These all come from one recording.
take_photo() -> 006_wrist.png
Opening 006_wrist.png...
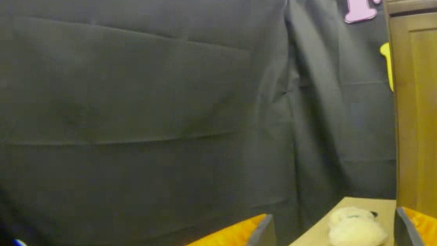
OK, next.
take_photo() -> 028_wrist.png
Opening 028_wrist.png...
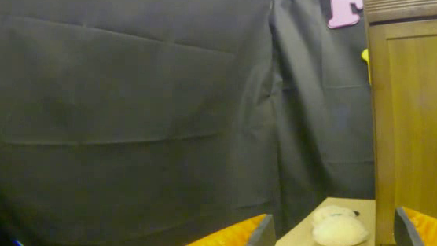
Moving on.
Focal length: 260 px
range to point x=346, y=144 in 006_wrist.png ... 1098 millimeters.
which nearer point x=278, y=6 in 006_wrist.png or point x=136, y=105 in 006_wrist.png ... Point x=136, y=105 in 006_wrist.png.
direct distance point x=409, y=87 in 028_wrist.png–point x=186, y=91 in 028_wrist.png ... 839 millimeters.
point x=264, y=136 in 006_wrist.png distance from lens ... 1213 millimeters.
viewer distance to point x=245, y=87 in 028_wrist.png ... 1214 millimeters.
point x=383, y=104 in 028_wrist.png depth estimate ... 368 millimeters.
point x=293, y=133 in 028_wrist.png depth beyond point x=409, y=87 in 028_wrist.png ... 927 millimeters.
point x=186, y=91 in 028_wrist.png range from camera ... 1033 millimeters.
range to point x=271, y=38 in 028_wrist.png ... 1292 millimeters.
